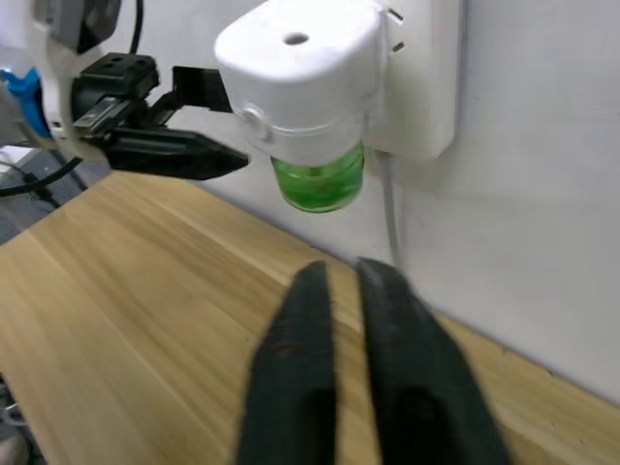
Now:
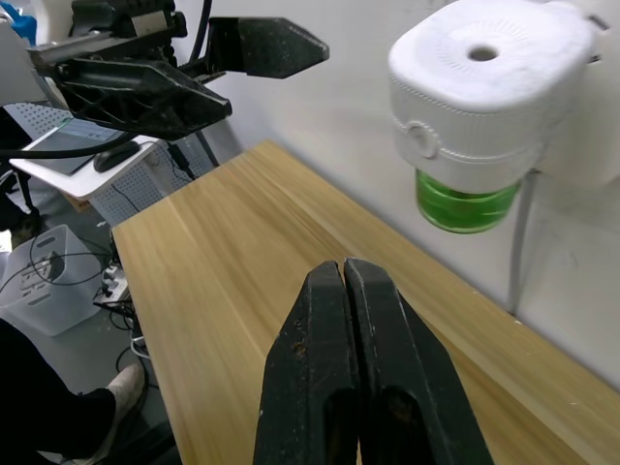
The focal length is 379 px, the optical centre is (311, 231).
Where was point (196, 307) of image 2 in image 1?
[75, 344]
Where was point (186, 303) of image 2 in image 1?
[63, 342]
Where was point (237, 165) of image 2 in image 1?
[108, 186]
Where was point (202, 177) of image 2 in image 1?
[68, 204]
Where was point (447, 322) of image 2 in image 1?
[334, 304]
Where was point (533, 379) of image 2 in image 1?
hidden
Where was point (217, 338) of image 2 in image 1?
[104, 371]
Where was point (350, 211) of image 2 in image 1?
[232, 217]
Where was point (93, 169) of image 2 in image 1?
out of view
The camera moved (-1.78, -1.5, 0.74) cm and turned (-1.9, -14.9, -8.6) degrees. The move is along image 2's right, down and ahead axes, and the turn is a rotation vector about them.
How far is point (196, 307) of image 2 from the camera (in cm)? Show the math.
In image 1: (75, 344)
Lens distortion: small
Corrected for the turn = (75, 344) rotated by (1.9, 14.9, 8.6) degrees = (185, 293)
Parallax in y = 293 - 307 = -14 px
Pixels from centre = 293 - 231 = 62 px
Depth = (focal length * move down - pixels from centre * move ahead) / parallax = (379 * (-1.5) - 62 * 0.74) / (-14) = (-568.5 - 45.88) / (-14) = -614.38 / (-14) = 43.9 cm
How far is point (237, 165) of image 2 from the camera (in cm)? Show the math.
In image 1: (108, 186)
Lens distortion: small
Corrected for the turn = (108, 186) rotated by (1.9, 14.9, 8.6) degrees = (229, 158)
Parallax in x = 229 - 237 = -8 px, too small to triangulate
Estimated depth ≈ 64.1 cm
